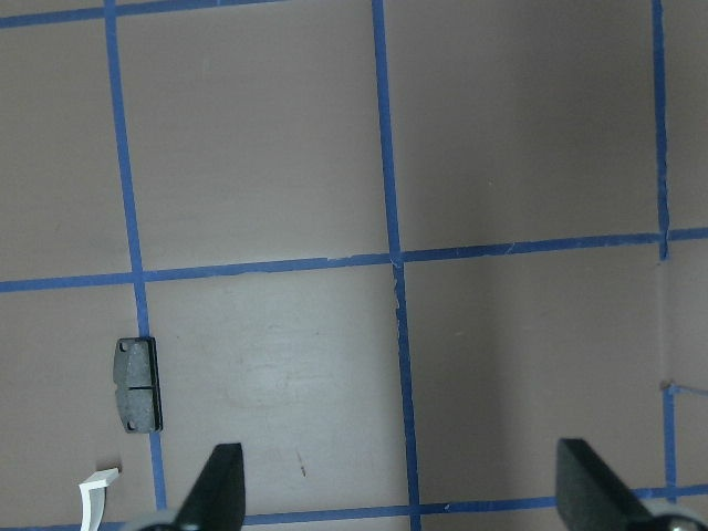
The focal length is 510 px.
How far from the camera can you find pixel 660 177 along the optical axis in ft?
1.507

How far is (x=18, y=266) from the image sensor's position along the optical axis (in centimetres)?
47.8

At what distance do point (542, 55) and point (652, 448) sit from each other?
0.374m

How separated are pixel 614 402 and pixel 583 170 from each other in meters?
0.215

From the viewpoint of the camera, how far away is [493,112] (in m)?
0.459

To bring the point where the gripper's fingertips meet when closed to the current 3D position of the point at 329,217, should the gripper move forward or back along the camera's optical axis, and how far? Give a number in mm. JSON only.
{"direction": "forward", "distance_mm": 308}

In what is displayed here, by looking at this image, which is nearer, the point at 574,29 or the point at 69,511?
the point at 574,29

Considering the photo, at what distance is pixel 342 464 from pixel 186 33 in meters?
0.420

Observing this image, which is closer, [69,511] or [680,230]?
[680,230]

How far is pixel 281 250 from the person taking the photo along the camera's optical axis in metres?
0.471

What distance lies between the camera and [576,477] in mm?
131

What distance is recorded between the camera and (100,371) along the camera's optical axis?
483 mm

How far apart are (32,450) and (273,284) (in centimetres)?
28.4

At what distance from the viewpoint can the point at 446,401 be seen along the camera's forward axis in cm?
47.8

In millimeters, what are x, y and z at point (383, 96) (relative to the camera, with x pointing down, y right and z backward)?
(-153, 24, -460)

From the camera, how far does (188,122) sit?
0.465m

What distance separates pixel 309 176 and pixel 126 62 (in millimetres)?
194

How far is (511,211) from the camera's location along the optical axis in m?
0.464

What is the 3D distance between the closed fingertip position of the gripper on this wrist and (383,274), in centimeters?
31.5

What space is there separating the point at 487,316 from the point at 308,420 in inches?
7.60

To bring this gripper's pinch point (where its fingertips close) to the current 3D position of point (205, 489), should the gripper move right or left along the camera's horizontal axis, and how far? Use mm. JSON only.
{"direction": "left", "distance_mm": 48}

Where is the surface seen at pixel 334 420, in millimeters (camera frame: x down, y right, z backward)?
(144, -21, -482)

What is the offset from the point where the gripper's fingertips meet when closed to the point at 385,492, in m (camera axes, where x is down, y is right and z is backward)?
(0.156, 0.015, -0.325)

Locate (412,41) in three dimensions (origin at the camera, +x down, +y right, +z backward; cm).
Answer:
(-20.1, 4.9, -45.6)
